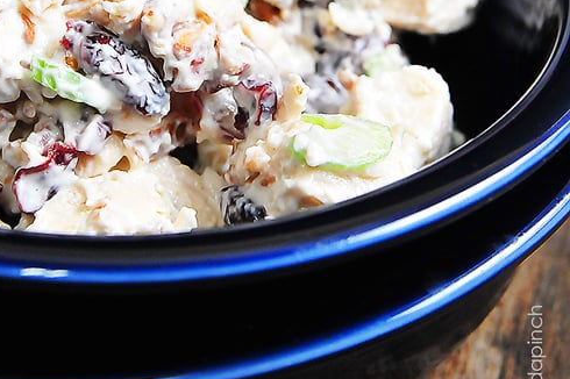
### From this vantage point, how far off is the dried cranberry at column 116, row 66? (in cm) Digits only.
30.2

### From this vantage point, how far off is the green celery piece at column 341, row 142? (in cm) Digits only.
30.0

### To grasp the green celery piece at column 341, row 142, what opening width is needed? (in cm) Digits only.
0.9

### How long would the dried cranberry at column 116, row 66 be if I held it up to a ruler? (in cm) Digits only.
1.9

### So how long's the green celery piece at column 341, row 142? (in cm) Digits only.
1.5

